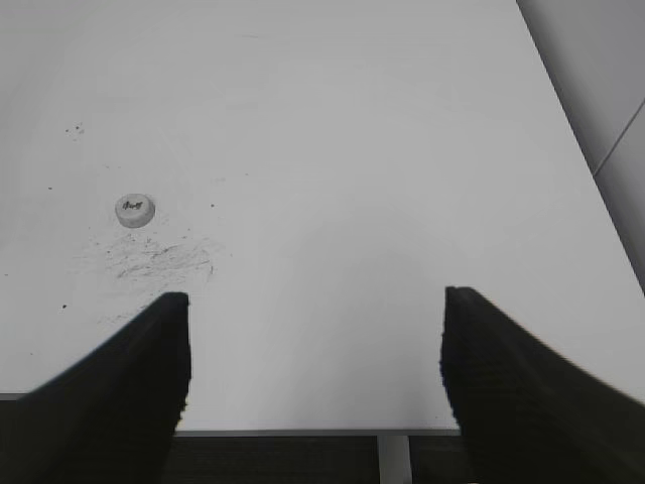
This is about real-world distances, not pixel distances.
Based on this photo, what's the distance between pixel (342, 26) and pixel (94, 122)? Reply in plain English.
Pixel (342, 26) and pixel (94, 122) sit about 30.2 cm from each other.
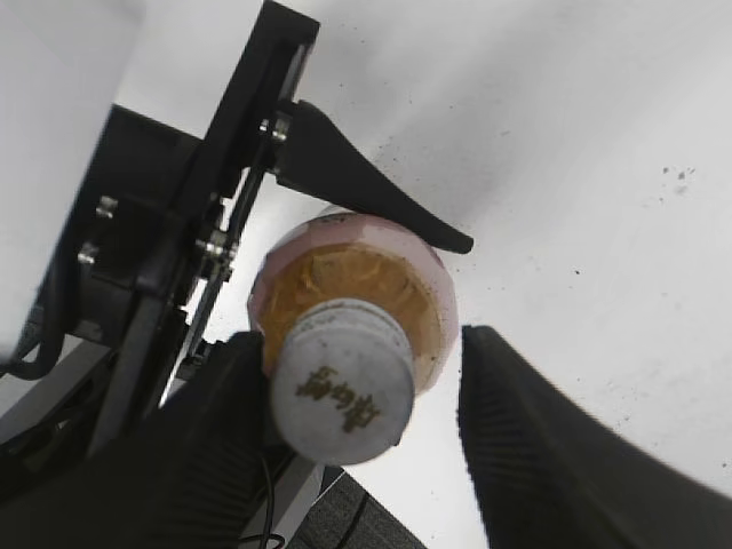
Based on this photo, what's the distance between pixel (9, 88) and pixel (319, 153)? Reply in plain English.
Pixel (9, 88) and pixel (319, 153) sit about 9.0 cm from each other.
